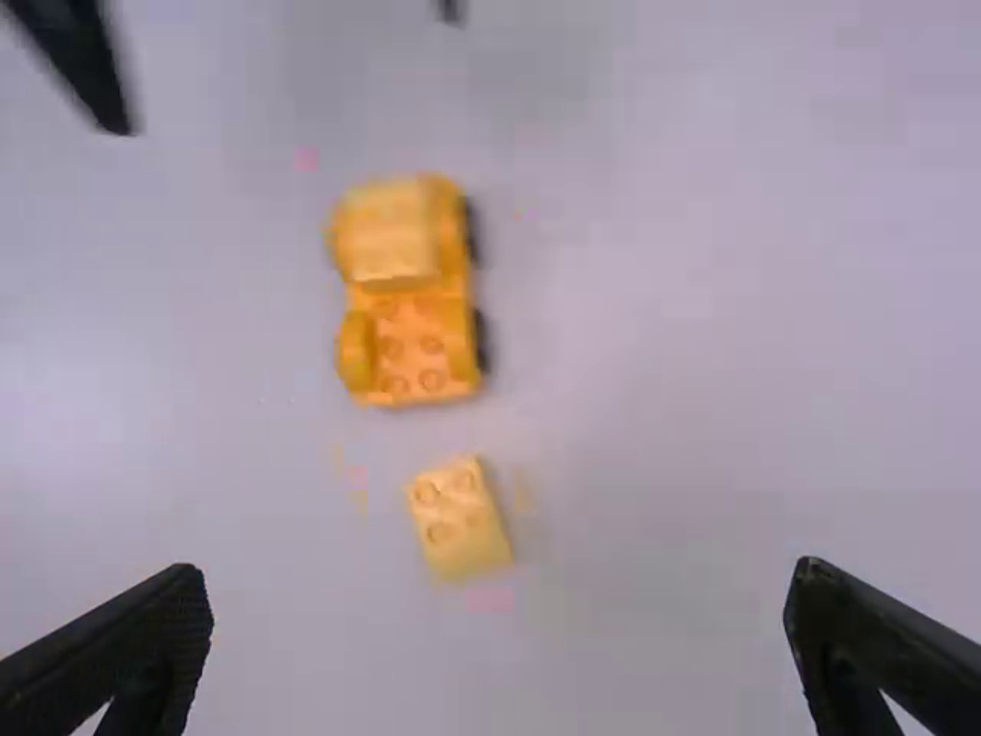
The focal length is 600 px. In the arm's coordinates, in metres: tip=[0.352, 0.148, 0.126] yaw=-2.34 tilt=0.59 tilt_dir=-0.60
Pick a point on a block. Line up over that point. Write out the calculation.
Block: pixel (465, 543)
Spot straight below the gripper: (543, 505)
Error right in the image ≈ -0.031 m
Error up in the image ≈ -0.013 m
Image right, in the arm's axes = (cos(yaw), sin(yaw)) = (cos(-2.34), sin(-2.34)) = (-0.696, -0.718)
Image up, in the arm's axes = (-sin(yaw), cos(yaw)) = (0.718, -0.696)
Move = error right · image right + error up · image up = -0.031 · (-0.696, -0.718) + (-0.013) · (0.718, -0.696) = (0.012, 0.031) m
New position = tip + move = (0.352, 0.148) + (0.012, 0.031) = (0.364, 0.179) m
Distance to move = √(0.012² + 0.031²) = 0.033 m
Lined up already (within 0.02 m)? 0.033 ≥ 0.02, so no
